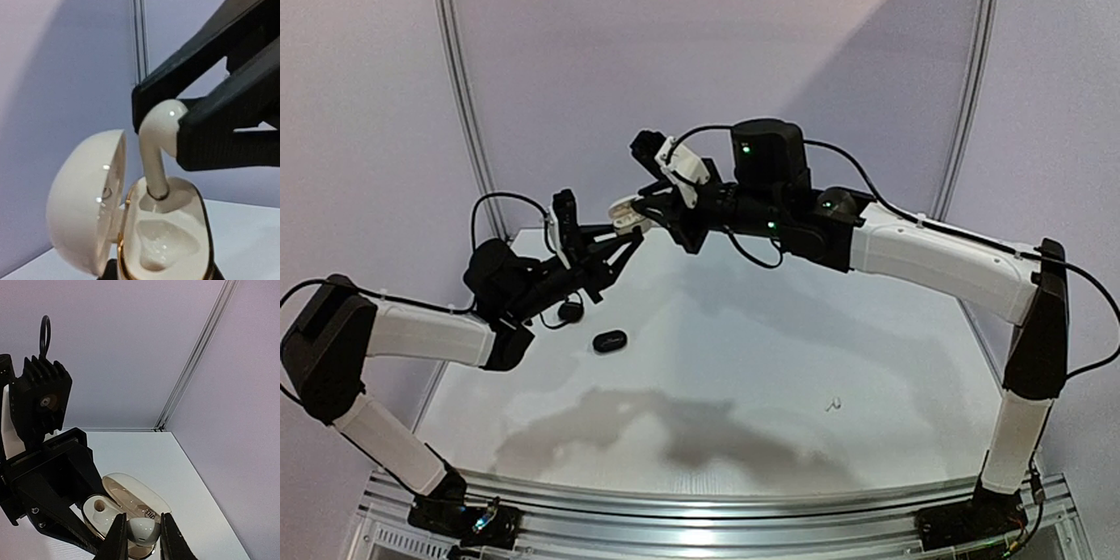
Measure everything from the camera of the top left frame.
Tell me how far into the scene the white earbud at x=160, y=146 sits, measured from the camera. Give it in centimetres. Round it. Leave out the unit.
9
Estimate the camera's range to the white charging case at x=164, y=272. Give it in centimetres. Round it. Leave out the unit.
6
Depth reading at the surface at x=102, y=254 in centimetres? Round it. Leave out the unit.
7
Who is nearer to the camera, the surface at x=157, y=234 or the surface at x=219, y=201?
surface at x=157, y=234
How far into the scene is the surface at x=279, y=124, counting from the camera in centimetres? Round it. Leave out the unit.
11
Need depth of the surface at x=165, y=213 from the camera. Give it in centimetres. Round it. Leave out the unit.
8
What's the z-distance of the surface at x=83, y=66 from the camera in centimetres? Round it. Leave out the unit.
72
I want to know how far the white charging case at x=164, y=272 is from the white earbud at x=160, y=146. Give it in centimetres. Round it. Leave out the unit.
4
